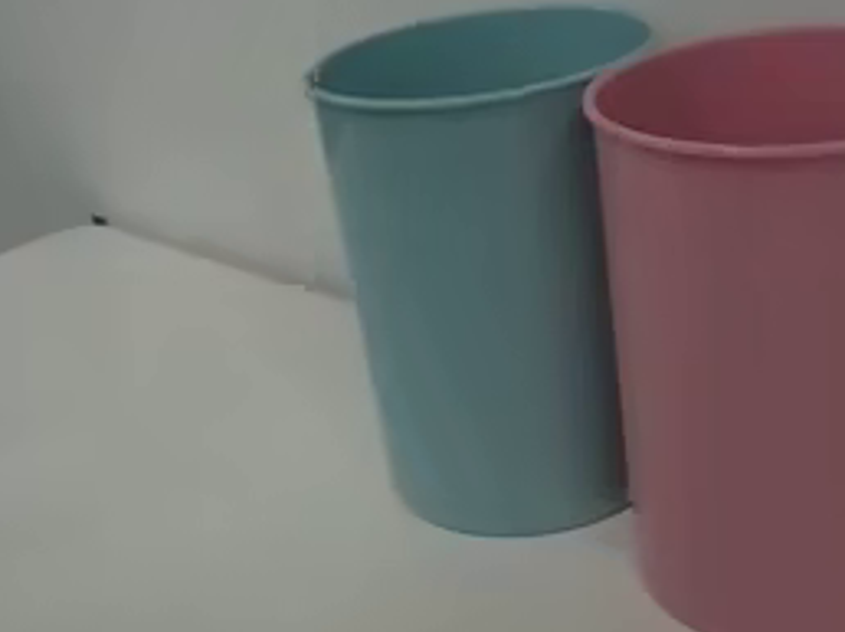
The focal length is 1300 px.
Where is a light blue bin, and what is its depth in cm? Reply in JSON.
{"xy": [469, 185], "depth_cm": 54.1}
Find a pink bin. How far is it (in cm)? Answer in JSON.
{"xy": [800, 279], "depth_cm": 45.0}
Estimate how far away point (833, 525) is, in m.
0.505
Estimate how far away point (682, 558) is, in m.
0.554
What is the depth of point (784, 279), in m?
0.451
